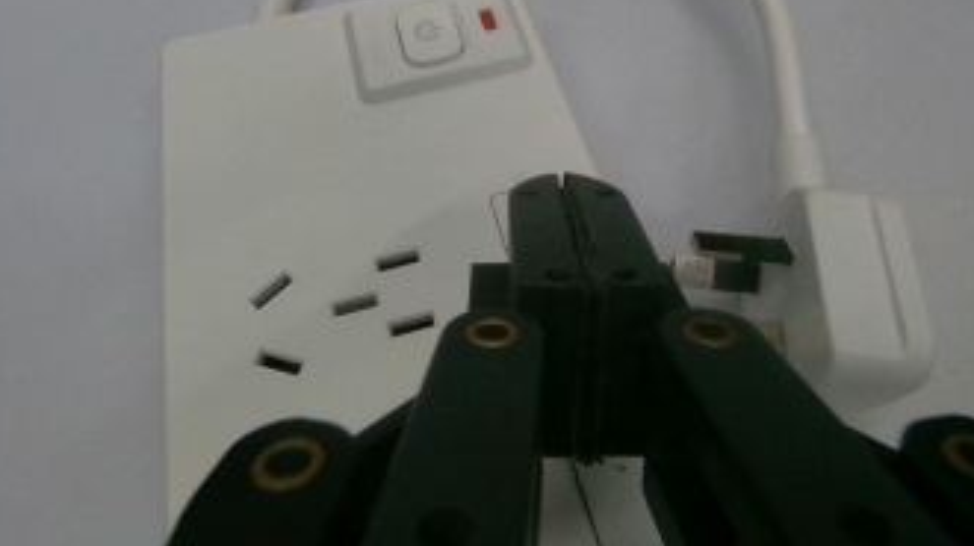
check: width of the switch located at (435,36) < 3 cm? Write 1 for yes and 0 for no. 1
